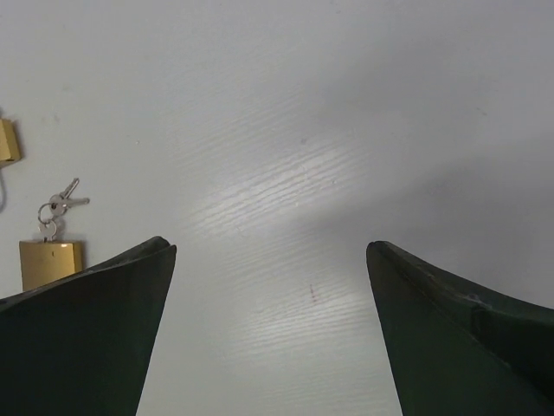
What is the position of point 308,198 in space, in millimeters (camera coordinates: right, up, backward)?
(25, 5, -252)

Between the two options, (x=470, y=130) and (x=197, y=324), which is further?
(x=197, y=324)

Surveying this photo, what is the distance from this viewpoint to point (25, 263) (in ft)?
1.042

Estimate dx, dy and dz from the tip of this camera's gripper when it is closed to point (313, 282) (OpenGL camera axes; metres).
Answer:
(0.032, -0.039, -0.104)

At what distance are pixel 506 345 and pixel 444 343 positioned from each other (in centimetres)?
2.4

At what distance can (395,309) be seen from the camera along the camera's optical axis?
0.118 m

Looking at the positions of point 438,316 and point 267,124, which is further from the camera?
point 267,124

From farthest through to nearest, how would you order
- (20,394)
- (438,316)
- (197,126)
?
(197,126), (438,316), (20,394)

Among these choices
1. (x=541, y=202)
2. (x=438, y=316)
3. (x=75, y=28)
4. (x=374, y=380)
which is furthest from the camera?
(x=75, y=28)

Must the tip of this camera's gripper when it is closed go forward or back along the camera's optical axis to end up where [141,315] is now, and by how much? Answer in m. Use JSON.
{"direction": "back", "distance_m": 0.035}

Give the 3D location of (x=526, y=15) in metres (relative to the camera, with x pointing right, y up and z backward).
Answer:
(0.156, 0.117, -0.208)

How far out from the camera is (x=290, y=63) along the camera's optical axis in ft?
0.823

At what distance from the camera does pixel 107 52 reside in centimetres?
29.6

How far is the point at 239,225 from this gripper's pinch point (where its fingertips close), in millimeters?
122

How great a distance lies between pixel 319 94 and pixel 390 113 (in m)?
0.052

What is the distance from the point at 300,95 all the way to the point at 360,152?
6.1 centimetres

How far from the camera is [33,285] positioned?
1.045 ft

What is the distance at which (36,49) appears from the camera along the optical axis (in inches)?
12.55

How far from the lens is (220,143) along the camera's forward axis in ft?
0.885

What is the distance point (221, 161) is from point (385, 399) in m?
0.215

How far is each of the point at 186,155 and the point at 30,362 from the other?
0.230m

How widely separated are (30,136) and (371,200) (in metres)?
0.324

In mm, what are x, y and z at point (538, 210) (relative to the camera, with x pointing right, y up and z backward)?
(166, -3, -211)

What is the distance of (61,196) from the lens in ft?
1.046

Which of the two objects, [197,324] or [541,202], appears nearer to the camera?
[541,202]

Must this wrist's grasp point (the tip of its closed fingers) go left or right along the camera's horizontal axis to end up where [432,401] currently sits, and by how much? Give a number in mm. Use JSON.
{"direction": "right", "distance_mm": 46}

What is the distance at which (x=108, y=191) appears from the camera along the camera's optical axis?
0.994 feet
